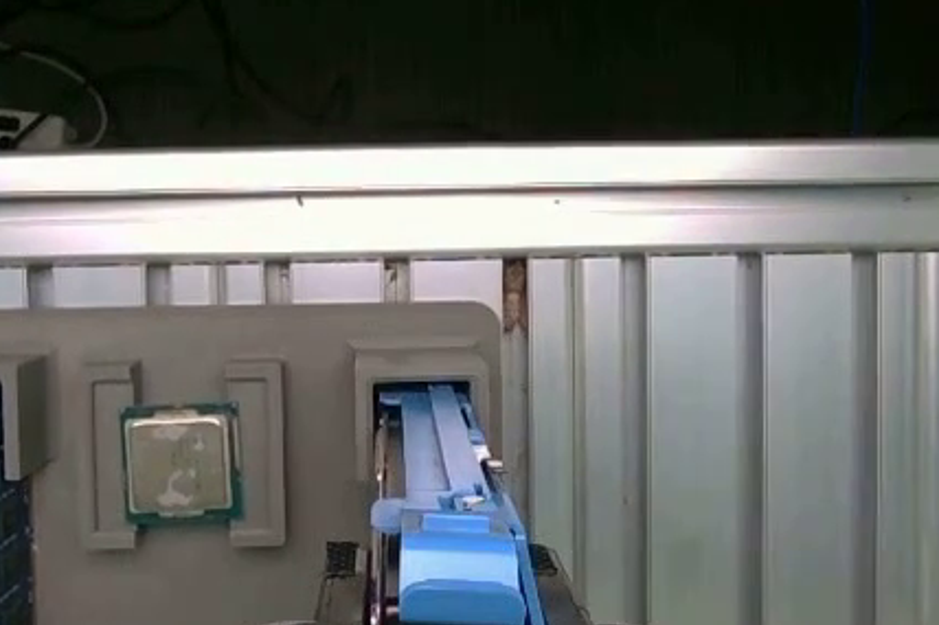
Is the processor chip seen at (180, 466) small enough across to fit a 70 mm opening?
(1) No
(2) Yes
2
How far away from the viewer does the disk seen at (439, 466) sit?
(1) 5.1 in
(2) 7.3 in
2
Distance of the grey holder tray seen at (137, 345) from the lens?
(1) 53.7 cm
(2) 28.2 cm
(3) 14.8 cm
2
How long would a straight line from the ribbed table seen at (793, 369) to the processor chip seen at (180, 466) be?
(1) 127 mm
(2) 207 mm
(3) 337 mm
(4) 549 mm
2
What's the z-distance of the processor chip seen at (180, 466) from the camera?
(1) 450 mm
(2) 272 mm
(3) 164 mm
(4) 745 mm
2
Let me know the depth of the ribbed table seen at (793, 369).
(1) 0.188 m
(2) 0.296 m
2
